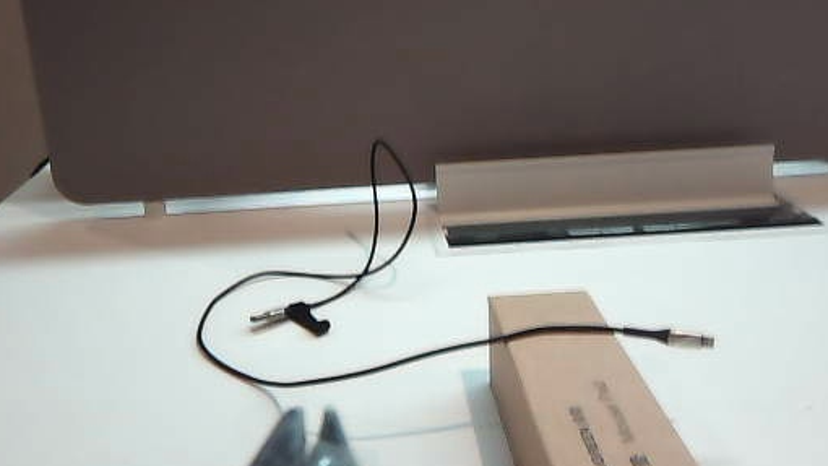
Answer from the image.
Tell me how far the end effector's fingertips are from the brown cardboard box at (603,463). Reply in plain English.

That's about 28.7 cm.

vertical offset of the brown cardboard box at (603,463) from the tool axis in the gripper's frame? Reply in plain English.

The gripper should go 21.2 cm down.

